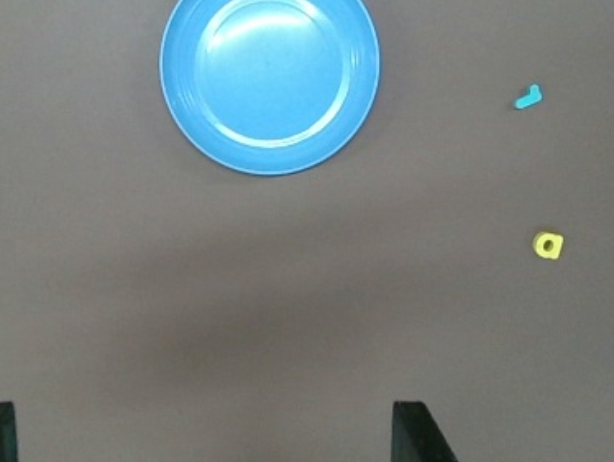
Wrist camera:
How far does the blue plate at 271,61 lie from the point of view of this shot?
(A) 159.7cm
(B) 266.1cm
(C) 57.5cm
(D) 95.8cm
C
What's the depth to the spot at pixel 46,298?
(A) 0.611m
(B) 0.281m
A
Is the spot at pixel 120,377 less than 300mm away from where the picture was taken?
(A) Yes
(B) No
B
